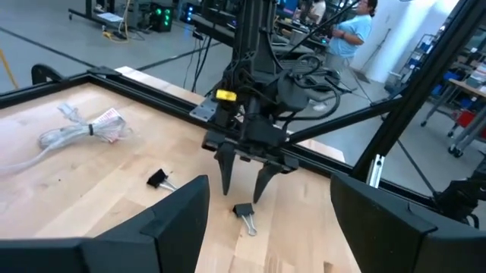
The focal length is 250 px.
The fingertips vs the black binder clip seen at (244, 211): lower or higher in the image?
higher
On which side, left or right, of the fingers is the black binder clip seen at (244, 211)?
left
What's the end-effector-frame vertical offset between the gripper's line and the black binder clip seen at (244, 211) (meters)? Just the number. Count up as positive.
-0.202
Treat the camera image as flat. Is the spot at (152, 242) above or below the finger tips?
below
